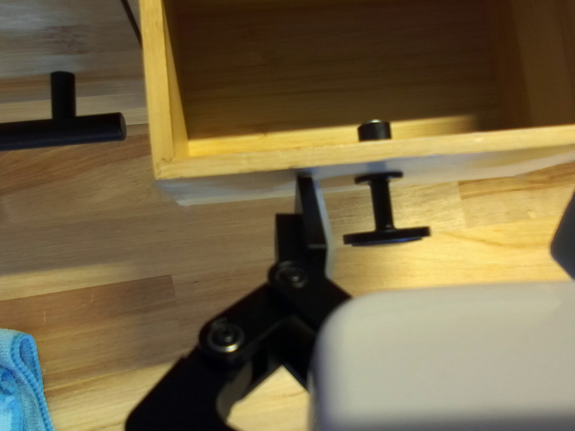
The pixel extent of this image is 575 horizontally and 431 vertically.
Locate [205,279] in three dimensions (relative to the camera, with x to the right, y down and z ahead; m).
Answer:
(-0.052, 0.040, 0.271)

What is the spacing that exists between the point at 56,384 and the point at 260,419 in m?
0.124

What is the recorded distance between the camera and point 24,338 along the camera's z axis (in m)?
0.239

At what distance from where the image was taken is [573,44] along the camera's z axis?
6.29 inches

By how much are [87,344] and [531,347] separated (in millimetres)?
253

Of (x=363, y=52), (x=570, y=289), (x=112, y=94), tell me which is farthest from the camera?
(x=112, y=94)

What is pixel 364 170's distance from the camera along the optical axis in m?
0.139

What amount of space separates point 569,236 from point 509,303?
9.0 centimetres

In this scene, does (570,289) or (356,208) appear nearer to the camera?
(570,289)

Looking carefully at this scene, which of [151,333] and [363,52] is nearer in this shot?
[363,52]

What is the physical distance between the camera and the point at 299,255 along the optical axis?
112 mm

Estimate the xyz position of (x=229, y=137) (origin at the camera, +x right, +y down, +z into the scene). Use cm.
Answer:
(-2.6, -3.4, 18.8)

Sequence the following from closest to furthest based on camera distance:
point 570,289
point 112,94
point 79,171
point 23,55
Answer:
point 570,289 → point 23,55 → point 112,94 → point 79,171

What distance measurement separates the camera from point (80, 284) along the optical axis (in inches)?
10.26

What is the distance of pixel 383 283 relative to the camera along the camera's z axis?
11.27 inches

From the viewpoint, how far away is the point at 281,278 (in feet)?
0.334

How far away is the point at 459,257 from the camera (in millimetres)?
295

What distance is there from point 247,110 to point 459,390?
14.9 centimetres

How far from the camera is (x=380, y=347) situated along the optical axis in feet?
0.228

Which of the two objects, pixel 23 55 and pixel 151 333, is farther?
pixel 151 333

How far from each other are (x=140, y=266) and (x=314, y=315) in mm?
201

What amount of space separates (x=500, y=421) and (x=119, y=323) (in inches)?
9.60

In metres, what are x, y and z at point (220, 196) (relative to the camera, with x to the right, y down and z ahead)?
(-0.025, -0.007, 0.161)
